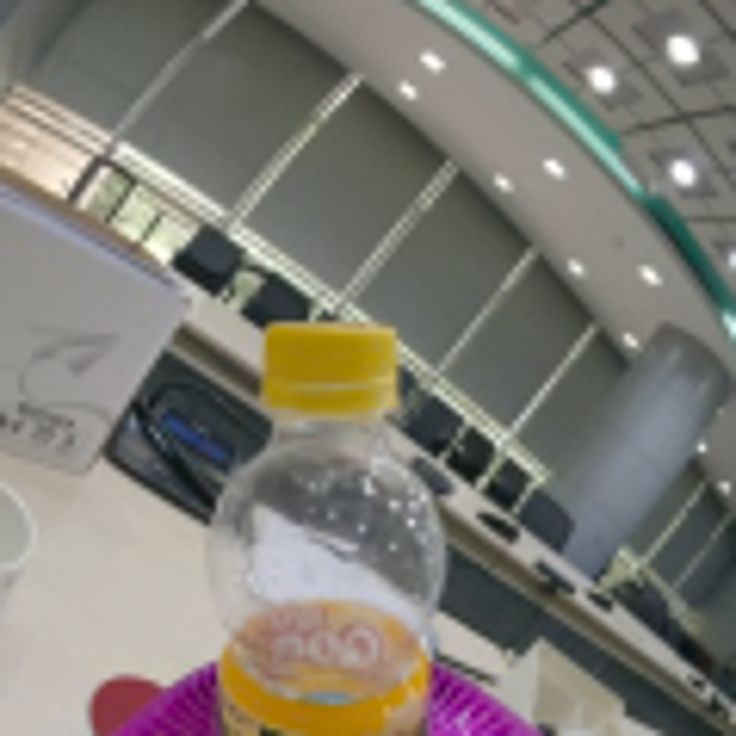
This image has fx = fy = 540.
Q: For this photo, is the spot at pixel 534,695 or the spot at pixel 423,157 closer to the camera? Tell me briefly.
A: The spot at pixel 534,695.
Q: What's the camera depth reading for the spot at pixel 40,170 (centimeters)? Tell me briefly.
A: About 413.0 cm.
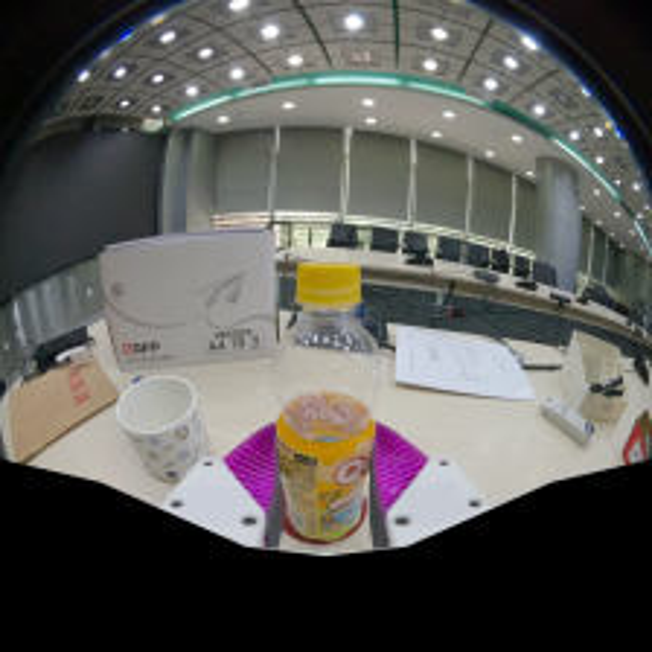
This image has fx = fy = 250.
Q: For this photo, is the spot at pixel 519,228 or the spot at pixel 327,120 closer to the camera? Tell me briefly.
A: The spot at pixel 327,120.
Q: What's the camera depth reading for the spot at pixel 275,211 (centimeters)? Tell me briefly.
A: About 464.9 cm.
